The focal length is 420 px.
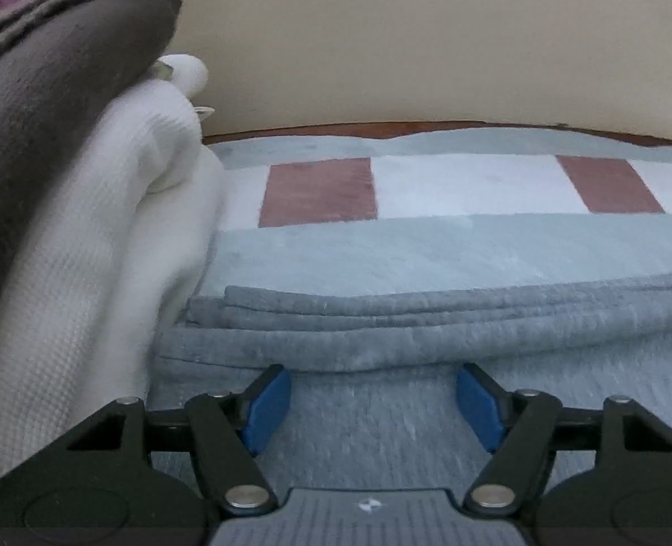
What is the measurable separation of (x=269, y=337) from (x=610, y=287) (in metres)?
0.16

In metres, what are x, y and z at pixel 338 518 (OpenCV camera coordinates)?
(0.000, 0.036, 0.055)

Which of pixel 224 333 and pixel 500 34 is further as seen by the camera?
pixel 500 34

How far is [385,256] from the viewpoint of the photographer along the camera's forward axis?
207 mm

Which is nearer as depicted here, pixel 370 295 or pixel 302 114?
pixel 370 295

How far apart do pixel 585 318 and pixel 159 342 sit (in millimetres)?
178

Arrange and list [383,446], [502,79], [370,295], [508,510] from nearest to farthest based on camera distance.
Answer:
[508,510], [383,446], [370,295], [502,79]

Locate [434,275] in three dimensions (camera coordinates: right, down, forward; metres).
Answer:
(0.047, 0.001, 0.195)

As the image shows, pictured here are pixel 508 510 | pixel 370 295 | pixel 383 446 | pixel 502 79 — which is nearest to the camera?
pixel 508 510

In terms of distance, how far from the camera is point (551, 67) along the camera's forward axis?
0.25m

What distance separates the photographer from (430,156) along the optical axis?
0.27 metres

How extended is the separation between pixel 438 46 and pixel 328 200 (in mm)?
135

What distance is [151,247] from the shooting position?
172 mm

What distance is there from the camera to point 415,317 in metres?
0.17

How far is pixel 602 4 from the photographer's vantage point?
7.89 inches

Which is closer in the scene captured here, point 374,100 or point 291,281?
point 291,281

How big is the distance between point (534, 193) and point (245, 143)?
205 mm

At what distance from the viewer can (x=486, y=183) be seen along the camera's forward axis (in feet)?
0.80

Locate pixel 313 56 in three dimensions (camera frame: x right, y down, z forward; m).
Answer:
(-0.018, -0.151, 0.265)

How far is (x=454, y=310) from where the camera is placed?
0.17 meters

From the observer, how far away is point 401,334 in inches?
6.12

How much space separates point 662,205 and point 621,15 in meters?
0.14
